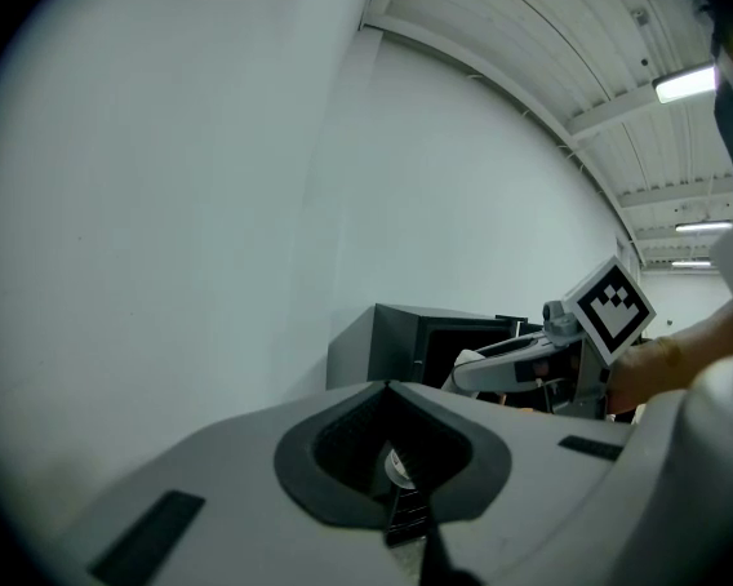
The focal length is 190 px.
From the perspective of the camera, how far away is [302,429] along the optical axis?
2.28 inches

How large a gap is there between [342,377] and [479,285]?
0.773 m

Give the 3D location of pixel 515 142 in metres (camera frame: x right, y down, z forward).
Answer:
(1.058, -1.087, 0.948)

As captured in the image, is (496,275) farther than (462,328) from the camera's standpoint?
Yes

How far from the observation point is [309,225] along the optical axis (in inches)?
24.95

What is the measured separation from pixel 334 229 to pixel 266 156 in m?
0.318

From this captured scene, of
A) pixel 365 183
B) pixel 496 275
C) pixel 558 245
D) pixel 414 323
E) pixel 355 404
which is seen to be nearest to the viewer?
pixel 355 404

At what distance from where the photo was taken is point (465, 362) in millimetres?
191

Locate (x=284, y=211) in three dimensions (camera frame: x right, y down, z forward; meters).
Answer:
(-0.257, -0.253, 0.558)

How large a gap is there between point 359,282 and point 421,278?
0.269m

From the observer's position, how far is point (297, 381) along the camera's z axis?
639 millimetres

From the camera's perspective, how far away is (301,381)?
0.642 meters

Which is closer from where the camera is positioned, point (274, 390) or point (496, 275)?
point (274, 390)

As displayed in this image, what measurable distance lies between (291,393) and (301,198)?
68.1 cm

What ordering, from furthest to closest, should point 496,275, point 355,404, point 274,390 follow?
point 496,275 > point 274,390 > point 355,404

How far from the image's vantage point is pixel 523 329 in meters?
0.473

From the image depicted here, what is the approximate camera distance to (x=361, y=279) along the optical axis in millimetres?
747

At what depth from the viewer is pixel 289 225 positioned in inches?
23.30

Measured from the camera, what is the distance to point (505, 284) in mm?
931

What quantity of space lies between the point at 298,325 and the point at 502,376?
1.970 feet

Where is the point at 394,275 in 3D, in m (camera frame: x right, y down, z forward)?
(0.112, -0.071, 0.777)

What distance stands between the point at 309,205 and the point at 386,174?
14.40 inches
